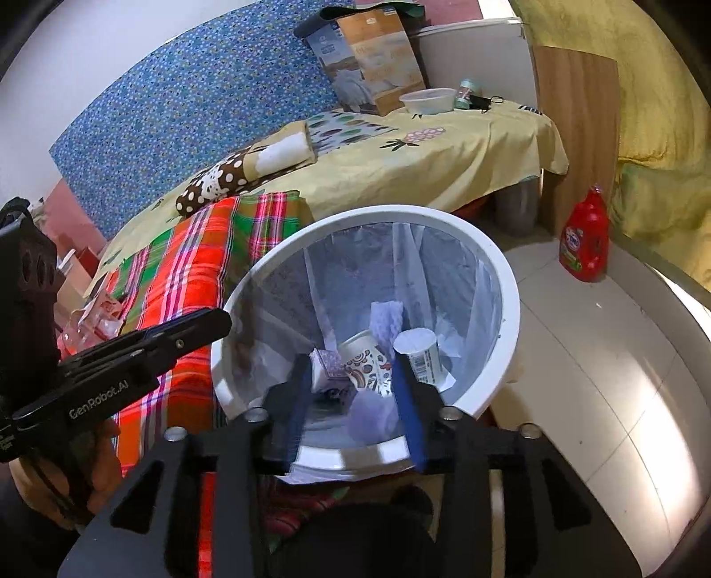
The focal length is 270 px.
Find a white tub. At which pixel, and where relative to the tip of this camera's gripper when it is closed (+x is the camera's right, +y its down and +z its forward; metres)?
(420,351), offset (0.050, -0.002, 0.058)

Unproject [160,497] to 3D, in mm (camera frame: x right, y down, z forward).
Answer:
(-45, 47, 42)

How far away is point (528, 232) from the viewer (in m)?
0.583

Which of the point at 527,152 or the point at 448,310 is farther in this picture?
the point at 527,152

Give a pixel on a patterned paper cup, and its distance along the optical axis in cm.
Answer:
(362, 363), 18.2 cm

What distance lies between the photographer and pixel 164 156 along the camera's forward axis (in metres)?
0.723

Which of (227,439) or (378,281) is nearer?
(227,439)

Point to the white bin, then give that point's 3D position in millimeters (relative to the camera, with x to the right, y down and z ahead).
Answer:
(506, 285), at (76, -8, 116)

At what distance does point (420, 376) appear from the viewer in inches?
7.55

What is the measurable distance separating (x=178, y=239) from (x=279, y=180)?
9.87 inches

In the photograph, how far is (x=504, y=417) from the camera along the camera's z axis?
363 mm

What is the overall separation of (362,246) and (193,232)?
20.7cm

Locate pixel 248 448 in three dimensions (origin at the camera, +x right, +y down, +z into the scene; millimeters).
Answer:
(-26, 38, 61)

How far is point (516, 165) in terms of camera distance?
0.400 m

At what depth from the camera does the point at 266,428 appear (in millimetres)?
72

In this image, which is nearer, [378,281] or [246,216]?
[378,281]

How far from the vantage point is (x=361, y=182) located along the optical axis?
388mm

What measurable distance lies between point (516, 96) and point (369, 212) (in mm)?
601

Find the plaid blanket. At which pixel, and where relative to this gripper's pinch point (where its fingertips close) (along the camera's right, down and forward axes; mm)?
[186, 285], offset (-135, -51, 71)

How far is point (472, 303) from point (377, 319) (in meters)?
0.079

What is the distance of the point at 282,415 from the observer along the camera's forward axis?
0.078 metres

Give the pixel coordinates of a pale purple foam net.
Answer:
[387,317]
